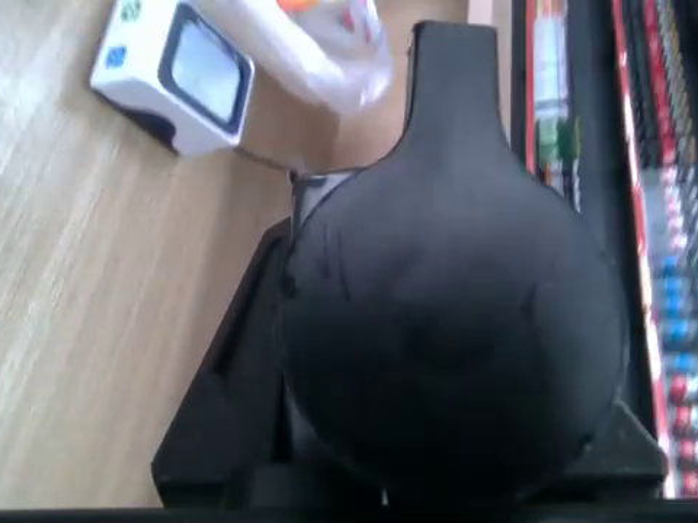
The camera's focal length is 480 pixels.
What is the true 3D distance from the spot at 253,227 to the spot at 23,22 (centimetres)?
They're about 28.7 centimetres apart.
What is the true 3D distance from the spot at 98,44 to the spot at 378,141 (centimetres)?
They're about 41.1 centimetres apart.
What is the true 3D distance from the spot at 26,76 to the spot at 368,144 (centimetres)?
They're about 46.1 centimetres apart.
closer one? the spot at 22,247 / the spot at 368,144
The spot at 22,247, by the look of it.
